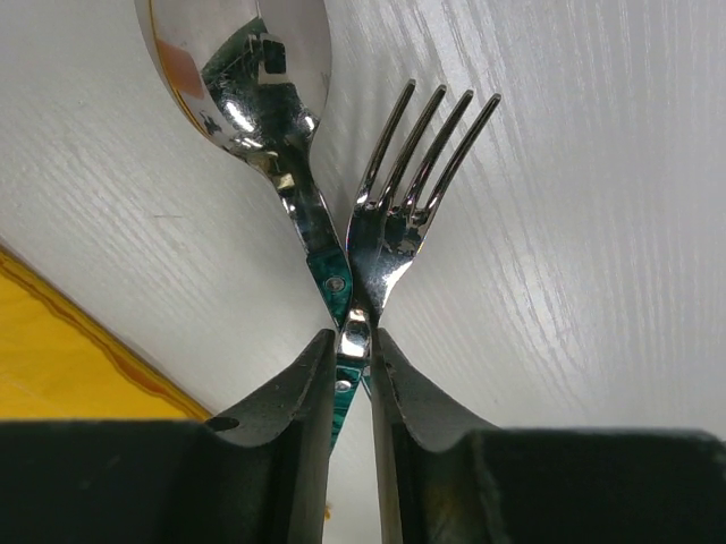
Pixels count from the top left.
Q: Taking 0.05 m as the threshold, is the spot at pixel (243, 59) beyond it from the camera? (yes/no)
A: yes
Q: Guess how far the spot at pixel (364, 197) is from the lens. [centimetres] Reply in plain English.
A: From where the picture was taken, the spot at pixel (364, 197) is about 13.3 cm away.
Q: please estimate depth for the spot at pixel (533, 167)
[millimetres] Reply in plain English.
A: The spot at pixel (533, 167) appears at a camera distance of 139 mm.
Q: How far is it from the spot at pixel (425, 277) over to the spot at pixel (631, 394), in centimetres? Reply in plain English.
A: Measured point to point, the spot at pixel (425, 277) and the spot at pixel (631, 394) are 13.5 cm apart.
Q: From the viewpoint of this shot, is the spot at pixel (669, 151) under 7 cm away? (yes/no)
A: no
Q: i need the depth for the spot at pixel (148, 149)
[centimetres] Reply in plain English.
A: The distance between the lens and the spot at pixel (148, 149) is 12.5 cm.
